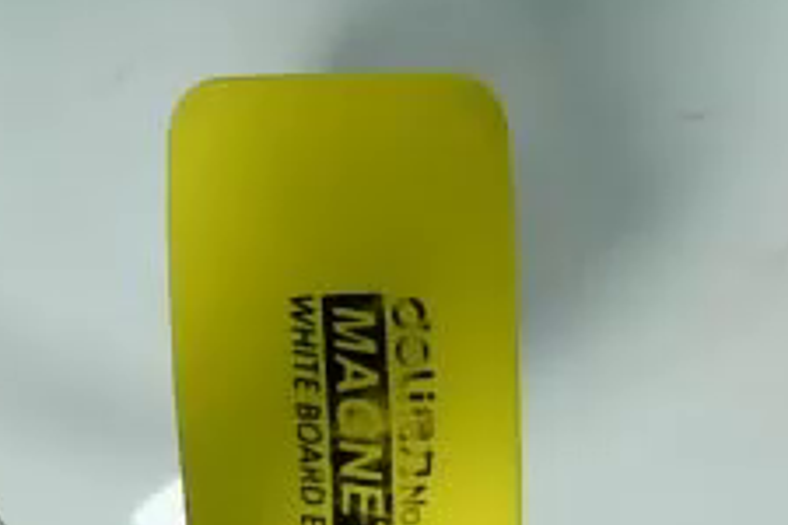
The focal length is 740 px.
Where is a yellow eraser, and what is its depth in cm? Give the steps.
Position in the image: (344, 250)
Edge pixels: (181, 435), (517, 425)
Apparent size = √((517 - 181)² + (435 - 425)²) = 336 px
Actual size ≈ 4.3 cm
Distance from the camera = focal length × actual size / apparent size = 740 × 4.3 / 336 = 9.5 cm
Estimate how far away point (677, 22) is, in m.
0.20
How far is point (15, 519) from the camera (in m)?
0.20
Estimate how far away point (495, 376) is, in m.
0.09
